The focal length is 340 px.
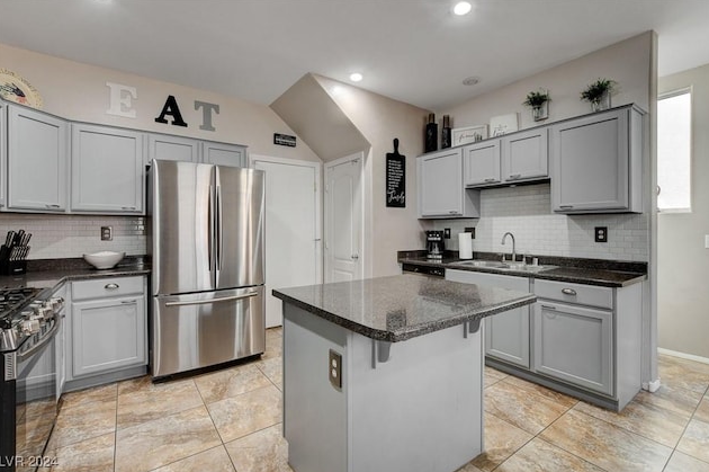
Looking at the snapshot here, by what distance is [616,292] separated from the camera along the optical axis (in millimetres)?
2279

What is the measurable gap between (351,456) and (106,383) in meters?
2.46

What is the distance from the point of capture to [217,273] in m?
2.95

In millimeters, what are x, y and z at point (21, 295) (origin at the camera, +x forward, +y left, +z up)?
(1898, 1845, -330)

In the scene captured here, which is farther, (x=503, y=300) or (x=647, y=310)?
(x=647, y=310)

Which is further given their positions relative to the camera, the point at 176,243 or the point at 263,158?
the point at 263,158

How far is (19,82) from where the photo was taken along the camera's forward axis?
2.77 meters

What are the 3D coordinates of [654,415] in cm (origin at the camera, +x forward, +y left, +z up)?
(228, -199, -119)

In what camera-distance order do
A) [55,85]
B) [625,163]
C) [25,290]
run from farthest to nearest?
[55,85] → [625,163] → [25,290]

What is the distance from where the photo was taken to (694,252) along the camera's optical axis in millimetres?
3056

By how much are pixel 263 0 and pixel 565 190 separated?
268 centimetres

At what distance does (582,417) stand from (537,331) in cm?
62

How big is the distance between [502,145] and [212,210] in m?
2.72

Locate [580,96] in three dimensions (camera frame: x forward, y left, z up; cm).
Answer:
(297, -196, 121)

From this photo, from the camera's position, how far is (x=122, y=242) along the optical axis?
326 cm

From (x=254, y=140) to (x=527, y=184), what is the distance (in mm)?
2992

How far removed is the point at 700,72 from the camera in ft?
9.98

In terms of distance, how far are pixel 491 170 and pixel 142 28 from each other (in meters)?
3.18

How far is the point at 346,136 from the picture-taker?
3.88m

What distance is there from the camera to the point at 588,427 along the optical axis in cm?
215

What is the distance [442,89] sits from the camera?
3665 millimetres

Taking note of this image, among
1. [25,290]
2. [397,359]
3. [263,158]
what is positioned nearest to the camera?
[397,359]
